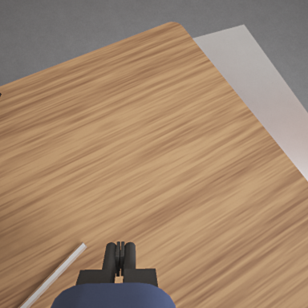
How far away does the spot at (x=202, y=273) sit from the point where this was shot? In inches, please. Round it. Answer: Depth: 9 inches.
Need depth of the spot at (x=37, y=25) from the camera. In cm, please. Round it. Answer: Somewhere near 139 centimetres.
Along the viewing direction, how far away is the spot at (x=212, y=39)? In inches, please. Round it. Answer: Depth: 13 inches.
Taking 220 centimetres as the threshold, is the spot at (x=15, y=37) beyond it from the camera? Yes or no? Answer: no
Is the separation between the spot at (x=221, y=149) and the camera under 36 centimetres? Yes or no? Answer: yes
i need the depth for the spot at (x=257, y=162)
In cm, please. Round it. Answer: The spot at (x=257, y=162) sits about 28 centimetres away.
